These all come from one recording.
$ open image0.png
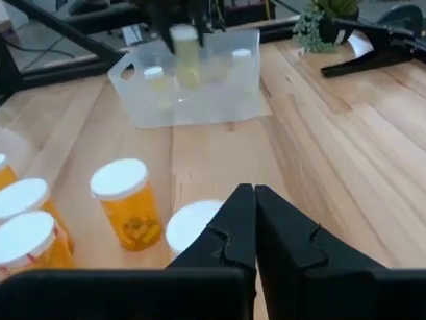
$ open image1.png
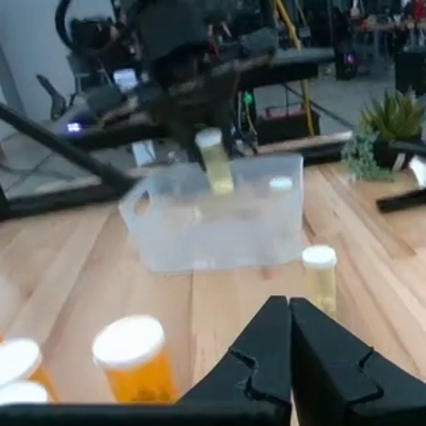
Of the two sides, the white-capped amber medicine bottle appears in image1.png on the right.
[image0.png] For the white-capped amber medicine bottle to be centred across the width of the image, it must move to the right.
